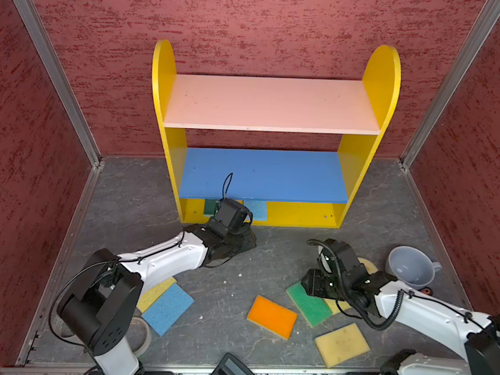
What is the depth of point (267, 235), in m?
1.027
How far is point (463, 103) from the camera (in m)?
0.982
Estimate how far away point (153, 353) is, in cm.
80.6
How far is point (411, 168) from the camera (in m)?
1.274
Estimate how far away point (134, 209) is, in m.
1.088
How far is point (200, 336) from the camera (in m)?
0.833
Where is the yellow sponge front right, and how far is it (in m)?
(337, 346), 0.805 m
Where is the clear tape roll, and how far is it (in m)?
(149, 335), 0.817 m
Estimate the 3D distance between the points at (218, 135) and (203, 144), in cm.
7.3
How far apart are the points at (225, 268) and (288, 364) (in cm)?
29.8
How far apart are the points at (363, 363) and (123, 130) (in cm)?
103.6
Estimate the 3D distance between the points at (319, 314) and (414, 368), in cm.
27.6
